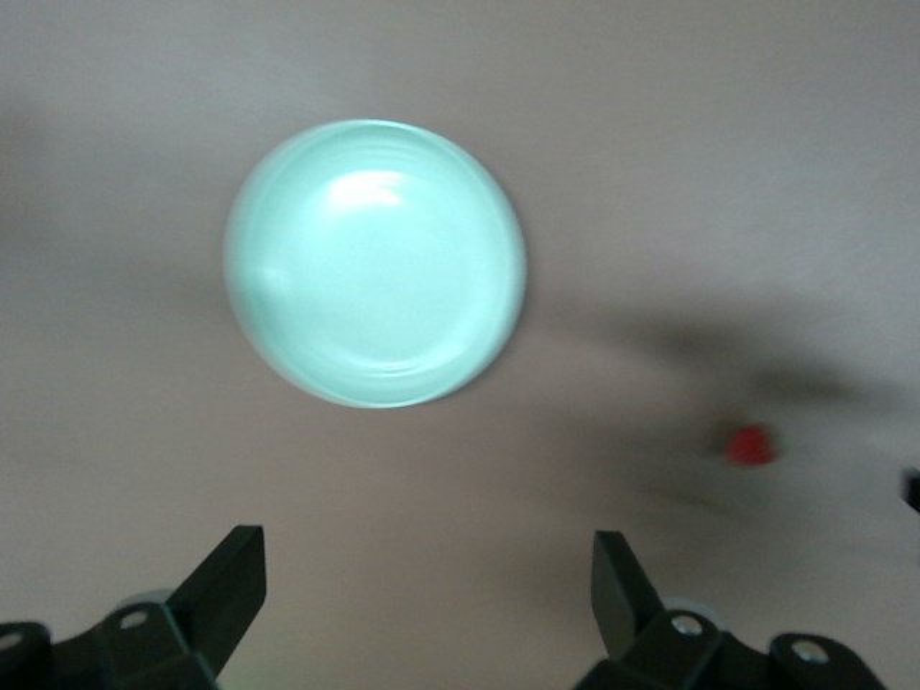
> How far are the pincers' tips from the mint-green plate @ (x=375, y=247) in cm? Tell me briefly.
Close to 28 centimeters.
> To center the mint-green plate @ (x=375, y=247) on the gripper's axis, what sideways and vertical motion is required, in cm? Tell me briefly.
Move 5 centimeters left and 12 centimeters up.
